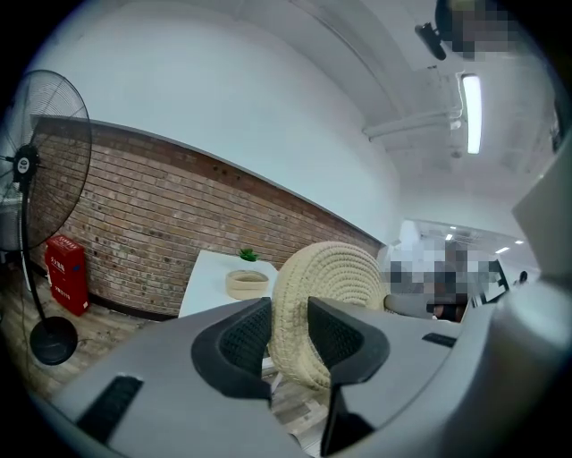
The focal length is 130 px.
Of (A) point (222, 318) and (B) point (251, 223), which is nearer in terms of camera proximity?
(A) point (222, 318)

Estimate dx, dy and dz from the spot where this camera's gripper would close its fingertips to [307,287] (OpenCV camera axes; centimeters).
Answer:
(1.0, -0.2, 0.7)

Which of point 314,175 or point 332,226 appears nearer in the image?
point 314,175

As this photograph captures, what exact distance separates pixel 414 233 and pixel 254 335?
3.42m

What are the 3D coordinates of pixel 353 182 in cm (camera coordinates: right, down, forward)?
(82.6, -60.6, 155.4)

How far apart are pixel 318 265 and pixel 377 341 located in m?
0.09

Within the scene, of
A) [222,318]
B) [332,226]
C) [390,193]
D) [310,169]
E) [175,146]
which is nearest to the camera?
[222,318]

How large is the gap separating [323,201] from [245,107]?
108.3cm

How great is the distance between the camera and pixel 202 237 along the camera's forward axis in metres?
0.94

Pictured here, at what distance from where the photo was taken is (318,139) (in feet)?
3.89

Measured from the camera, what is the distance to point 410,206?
2320mm

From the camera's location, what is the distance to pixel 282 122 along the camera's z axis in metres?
0.97

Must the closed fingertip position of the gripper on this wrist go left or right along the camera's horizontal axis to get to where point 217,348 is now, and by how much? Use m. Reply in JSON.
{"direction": "left", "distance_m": 0.039}

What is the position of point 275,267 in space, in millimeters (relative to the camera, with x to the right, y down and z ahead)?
(-120, 361, 1324)

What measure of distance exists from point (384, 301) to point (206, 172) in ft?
3.86

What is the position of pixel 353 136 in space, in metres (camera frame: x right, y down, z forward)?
(0.853, -1.232, 1.449)

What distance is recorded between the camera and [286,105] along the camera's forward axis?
95.1cm

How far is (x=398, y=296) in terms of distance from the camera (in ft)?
0.54

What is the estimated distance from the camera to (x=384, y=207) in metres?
2.15

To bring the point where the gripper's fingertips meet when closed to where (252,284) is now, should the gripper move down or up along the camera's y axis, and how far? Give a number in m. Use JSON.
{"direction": "down", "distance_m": 0.182}

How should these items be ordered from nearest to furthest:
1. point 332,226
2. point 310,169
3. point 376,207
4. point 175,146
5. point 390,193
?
point 175,146
point 310,169
point 332,226
point 376,207
point 390,193

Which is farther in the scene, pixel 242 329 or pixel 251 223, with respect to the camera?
pixel 251 223

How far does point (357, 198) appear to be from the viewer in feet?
5.42

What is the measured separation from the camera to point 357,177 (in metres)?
1.58

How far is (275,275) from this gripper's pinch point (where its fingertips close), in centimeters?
91.6

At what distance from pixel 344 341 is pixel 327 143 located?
5.211 feet

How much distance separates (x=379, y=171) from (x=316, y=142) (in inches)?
56.25
